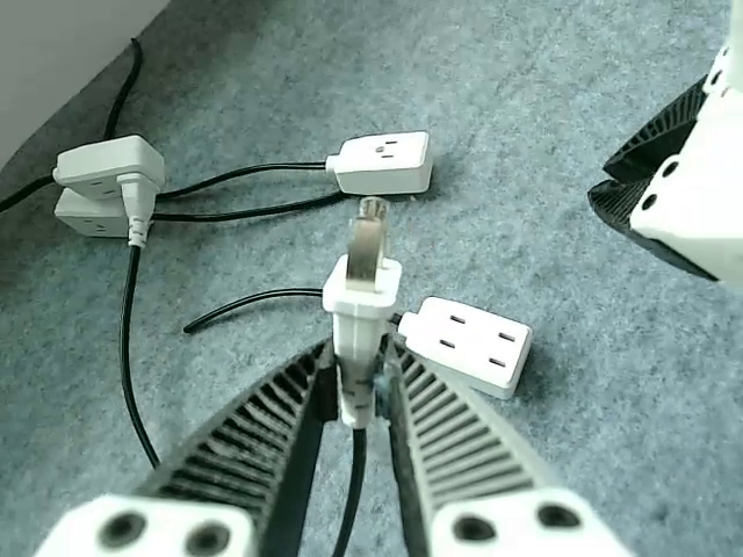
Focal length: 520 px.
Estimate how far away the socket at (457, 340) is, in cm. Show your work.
Physical size ≈ 5.7 cm
Edge pixels: (401, 318), (522, 366)
Size in the image = √((522 − 401)² + (366 − 318)²) = 130 px
Depth = focal length × physical size ÷ size in the image = 520 × 5.7 ÷ 130 = 22.8 cm
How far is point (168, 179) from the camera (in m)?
0.344
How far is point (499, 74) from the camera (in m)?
0.310
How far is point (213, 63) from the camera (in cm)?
38.6
